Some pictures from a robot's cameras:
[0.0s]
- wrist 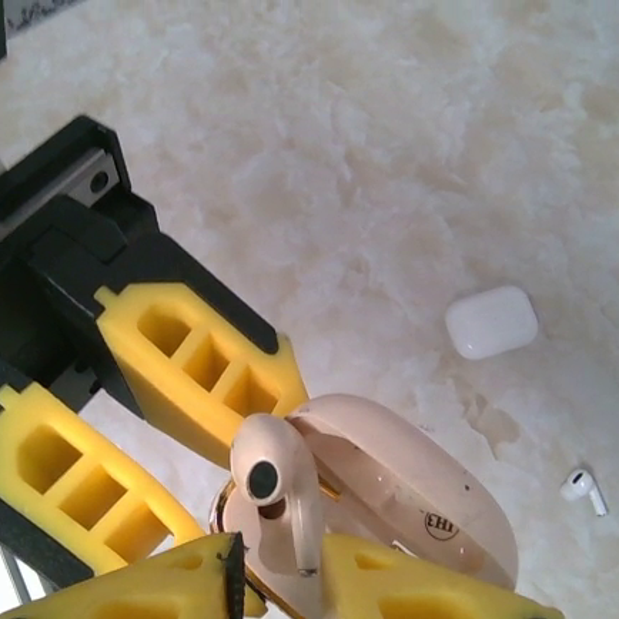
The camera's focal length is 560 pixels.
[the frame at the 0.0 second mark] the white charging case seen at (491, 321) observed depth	0.386 meters.
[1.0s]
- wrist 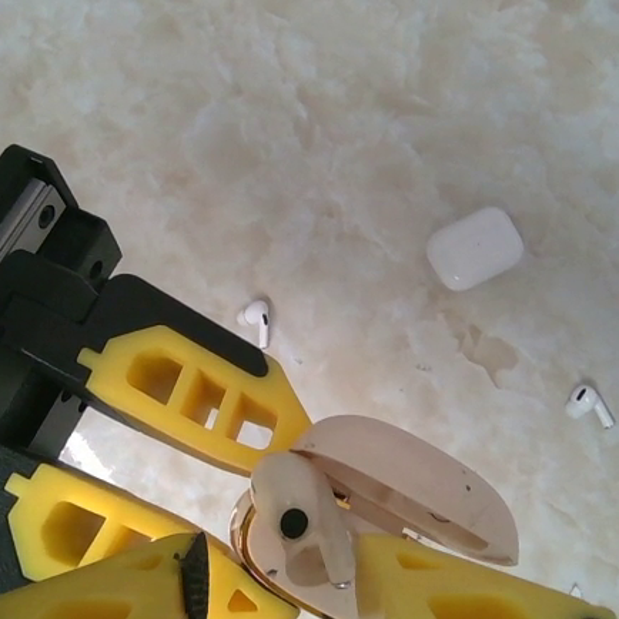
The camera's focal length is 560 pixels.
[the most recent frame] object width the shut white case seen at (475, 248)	0.059 meters.
